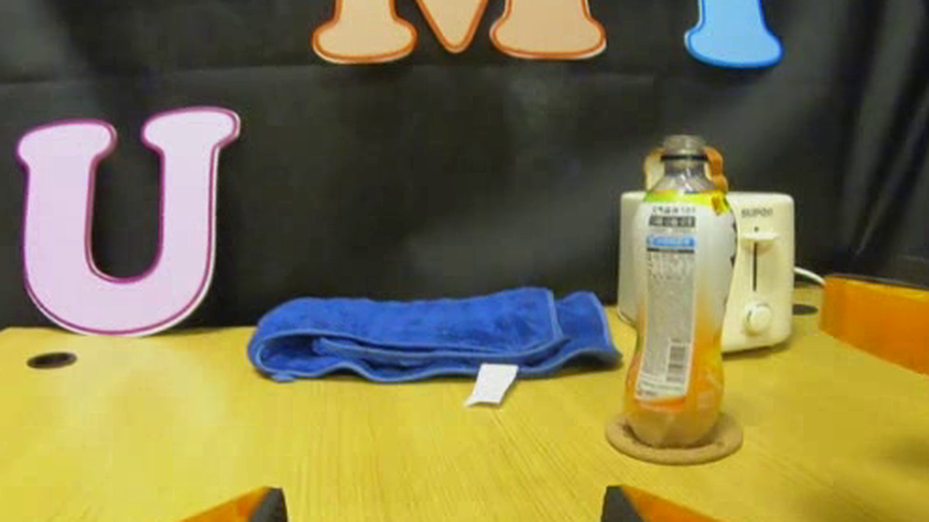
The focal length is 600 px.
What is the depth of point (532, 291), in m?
0.603
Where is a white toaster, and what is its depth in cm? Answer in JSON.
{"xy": [764, 209], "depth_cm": 43.2}
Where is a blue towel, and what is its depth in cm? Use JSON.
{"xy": [396, 340], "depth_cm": 51.2}
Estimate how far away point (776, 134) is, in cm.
65.5
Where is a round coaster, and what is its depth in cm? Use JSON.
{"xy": [721, 440], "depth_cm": 30.7}
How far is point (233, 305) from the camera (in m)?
0.664
